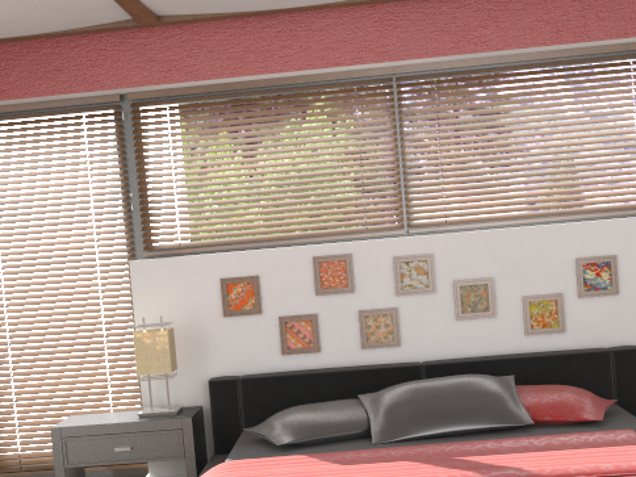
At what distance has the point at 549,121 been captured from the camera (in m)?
6.28

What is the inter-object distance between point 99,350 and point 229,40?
1802 millimetres

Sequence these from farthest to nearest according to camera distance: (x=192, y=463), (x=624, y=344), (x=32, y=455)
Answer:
1. (x=32, y=455)
2. (x=624, y=344)
3. (x=192, y=463)

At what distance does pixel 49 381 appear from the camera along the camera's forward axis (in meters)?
6.33

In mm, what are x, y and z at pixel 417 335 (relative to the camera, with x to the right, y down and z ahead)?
(505, 498, 5966)

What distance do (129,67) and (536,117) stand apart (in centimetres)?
215

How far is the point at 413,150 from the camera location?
6.25 m

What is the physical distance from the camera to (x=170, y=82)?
6.11 m

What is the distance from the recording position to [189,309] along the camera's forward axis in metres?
6.01

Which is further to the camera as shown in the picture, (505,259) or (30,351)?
(30,351)

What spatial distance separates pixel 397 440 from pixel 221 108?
217 centimetres

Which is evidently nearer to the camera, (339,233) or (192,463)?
(192,463)

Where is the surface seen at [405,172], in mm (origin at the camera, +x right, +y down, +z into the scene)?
(460, -345, 6244)

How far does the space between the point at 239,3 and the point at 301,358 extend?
1809mm

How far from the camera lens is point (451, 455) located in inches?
180

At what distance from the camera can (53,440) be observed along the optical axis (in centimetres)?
559

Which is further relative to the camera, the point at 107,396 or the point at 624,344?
the point at 107,396

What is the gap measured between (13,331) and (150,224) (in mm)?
966

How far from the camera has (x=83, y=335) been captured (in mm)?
6317

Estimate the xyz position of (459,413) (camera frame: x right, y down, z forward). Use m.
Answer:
(0.62, 0.77, 5.14)

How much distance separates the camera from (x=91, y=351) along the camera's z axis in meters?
6.29

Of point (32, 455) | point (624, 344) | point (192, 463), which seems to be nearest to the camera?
point (192, 463)

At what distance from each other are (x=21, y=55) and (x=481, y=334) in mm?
2802
